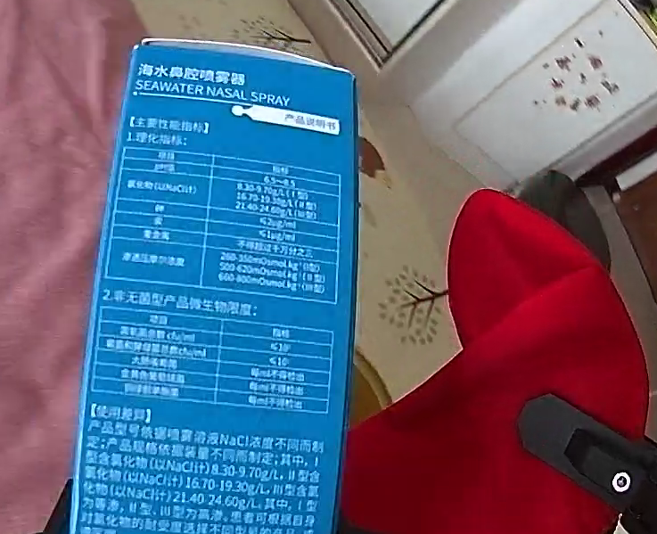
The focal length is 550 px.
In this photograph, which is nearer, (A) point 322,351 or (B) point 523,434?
(A) point 322,351

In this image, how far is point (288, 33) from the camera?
1.428 meters

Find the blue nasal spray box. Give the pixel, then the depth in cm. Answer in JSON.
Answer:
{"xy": [210, 404], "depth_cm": 8.4}

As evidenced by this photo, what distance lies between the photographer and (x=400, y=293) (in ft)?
3.984

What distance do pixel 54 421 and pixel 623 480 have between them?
0.843 ft

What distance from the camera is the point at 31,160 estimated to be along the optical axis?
0.306 metres

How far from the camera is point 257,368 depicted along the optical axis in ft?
0.286

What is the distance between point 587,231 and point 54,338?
150.1cm

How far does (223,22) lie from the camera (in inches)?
51.16

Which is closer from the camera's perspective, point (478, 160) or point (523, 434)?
point (523, 434)

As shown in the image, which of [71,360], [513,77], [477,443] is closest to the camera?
[477,443]

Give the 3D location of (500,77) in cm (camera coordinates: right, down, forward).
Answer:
(48.1, -51.4, 137.4)

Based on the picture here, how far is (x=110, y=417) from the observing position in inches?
3.08

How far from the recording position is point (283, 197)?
3.76 inches

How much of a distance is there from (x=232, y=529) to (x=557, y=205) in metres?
1.500

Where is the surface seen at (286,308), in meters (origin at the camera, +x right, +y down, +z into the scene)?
(-0.007, 0.007, 0.091)

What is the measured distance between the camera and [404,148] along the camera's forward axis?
1491 millimetres

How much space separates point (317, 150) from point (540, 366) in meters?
0.091
